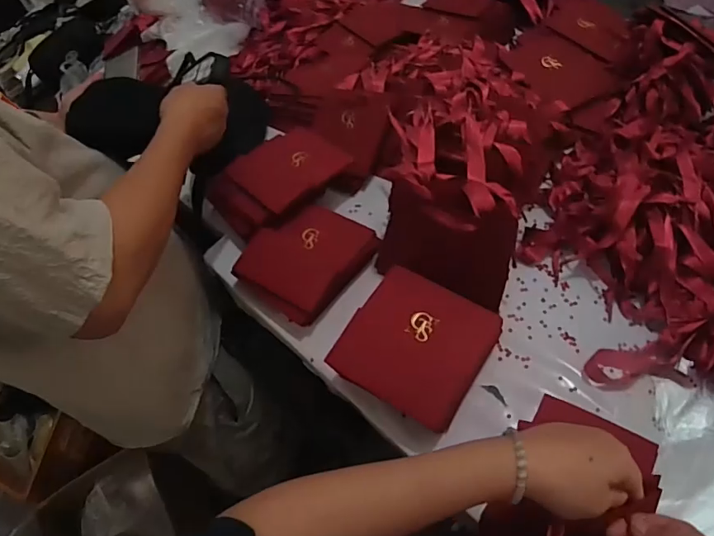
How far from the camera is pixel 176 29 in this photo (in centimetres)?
119.6

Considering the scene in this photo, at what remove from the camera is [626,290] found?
0.56 m

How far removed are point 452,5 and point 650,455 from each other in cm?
82.9

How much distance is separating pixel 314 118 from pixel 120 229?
48.2cm

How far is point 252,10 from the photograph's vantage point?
1.10m

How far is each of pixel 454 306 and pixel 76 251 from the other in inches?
15.12

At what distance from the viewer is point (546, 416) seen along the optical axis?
47.6cm

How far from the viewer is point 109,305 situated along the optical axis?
0.39 meters

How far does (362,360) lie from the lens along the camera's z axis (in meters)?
0.53

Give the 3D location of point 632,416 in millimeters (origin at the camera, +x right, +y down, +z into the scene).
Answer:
(310, 149, 484)

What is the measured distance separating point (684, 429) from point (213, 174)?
0.76 m

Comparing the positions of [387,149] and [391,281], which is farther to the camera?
[387,149]

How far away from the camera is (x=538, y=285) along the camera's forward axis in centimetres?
59.8

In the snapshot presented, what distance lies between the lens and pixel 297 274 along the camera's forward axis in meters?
0.62

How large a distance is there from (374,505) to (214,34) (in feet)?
3.92

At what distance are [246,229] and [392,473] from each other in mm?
478

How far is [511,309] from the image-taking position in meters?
0.59

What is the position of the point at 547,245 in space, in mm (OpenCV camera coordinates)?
(244, -35, 619)

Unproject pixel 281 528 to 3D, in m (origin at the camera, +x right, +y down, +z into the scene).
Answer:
(-0.046, 0.166, 0.291)
